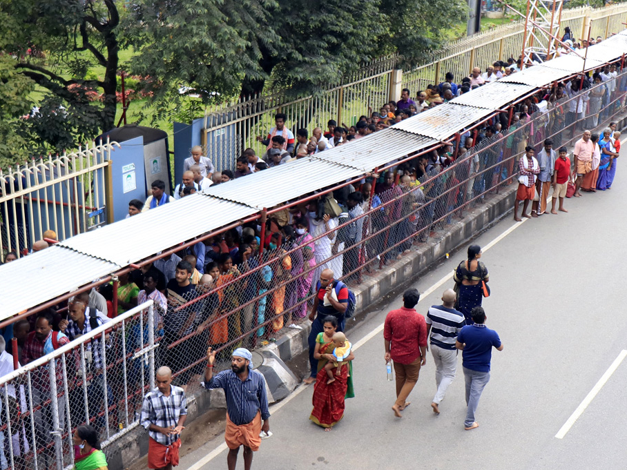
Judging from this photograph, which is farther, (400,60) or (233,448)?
(400,60)

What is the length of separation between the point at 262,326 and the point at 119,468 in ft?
7.46

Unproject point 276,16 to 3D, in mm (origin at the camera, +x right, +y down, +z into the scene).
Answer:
(-606, -3598, 13571)

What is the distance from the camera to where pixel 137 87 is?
1334cm

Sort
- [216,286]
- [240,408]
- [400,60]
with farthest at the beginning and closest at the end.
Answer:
[400,60]
[216,286]
[240,408]

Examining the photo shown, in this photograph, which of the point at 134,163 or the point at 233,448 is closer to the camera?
the point at 233,448

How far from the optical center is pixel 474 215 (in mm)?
13074

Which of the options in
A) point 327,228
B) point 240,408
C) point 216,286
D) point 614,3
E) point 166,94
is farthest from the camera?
point 614,3

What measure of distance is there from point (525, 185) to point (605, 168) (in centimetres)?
248

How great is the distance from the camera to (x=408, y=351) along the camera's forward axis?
26.8 ft

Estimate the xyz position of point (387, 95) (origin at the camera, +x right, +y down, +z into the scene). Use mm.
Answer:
(1460, -2768, 16355)

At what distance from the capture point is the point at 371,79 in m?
15.5

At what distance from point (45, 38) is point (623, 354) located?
9.54m

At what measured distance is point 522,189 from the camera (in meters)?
13.6

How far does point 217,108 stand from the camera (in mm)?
12451

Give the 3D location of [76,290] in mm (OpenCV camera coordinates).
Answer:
(-2034, 480, 7108)

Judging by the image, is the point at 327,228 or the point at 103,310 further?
the point at 327,228

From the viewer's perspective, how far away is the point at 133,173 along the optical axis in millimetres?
11168

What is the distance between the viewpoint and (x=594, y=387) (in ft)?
29.4

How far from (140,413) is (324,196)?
3.93 metres

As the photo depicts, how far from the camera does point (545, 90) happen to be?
56.0 ft

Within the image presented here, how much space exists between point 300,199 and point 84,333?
323 centimetres

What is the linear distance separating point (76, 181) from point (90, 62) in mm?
5618
